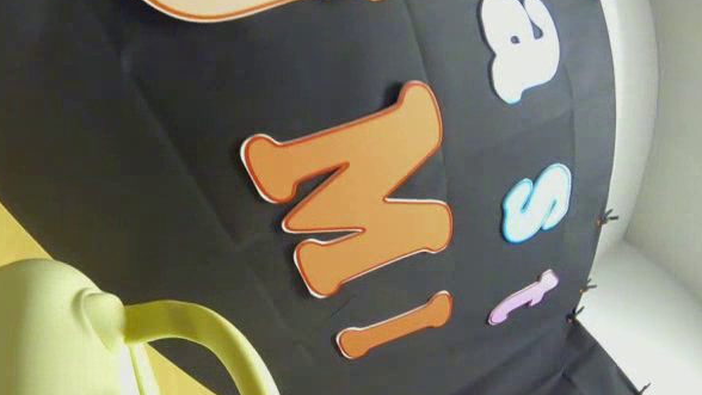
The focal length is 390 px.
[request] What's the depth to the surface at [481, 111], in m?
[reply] Approximately 0.577 m
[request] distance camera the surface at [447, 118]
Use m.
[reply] Approximately 0.561 m
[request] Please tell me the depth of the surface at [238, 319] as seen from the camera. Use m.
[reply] Approximately 0.662 m
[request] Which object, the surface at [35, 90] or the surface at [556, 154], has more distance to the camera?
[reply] The surface at [556, 154]
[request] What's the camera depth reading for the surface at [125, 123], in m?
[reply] Approximately 0.401 m
